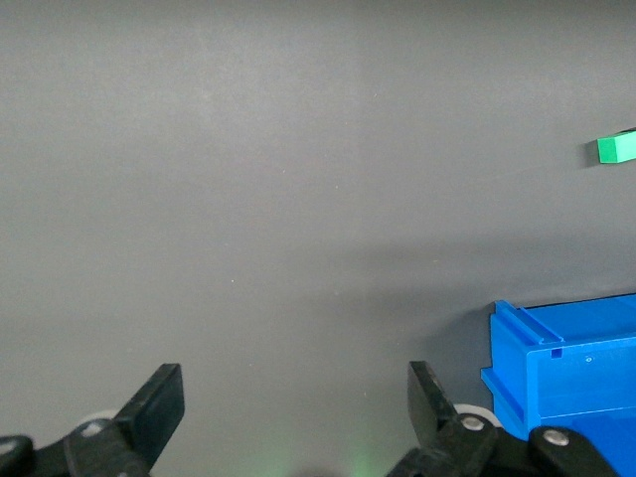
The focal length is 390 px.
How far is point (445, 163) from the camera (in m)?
0.548
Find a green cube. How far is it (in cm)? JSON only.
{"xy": [617, 148], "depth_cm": 51.1}
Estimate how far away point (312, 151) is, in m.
0.545
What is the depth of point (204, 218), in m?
0.567
